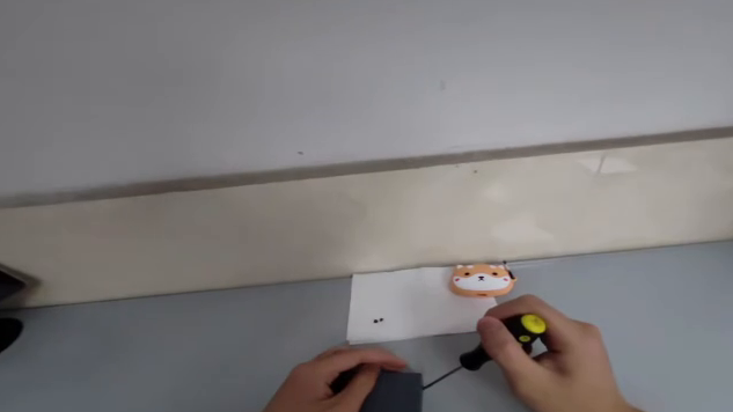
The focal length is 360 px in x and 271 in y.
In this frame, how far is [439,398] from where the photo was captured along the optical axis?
0.891 feet

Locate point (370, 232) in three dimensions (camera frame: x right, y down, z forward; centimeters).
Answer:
(0.6, 4.1, 41.0)

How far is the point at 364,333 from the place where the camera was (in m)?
0.36

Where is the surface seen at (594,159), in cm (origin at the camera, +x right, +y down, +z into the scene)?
(22.1, -6.0, 34.4)

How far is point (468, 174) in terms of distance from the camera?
356mm

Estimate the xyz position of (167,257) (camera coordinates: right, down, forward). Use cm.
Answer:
(-23.6, 8.6, 46.3)

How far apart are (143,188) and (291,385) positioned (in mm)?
275

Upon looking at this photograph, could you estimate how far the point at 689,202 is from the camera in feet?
1.20

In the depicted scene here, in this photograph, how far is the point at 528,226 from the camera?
1.287 ft

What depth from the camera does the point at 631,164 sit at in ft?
1.13

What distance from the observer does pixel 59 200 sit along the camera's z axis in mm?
395

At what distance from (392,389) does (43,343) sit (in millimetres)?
428

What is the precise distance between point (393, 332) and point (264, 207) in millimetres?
225

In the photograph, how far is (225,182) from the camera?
14.53 inches

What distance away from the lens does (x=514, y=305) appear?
213mm
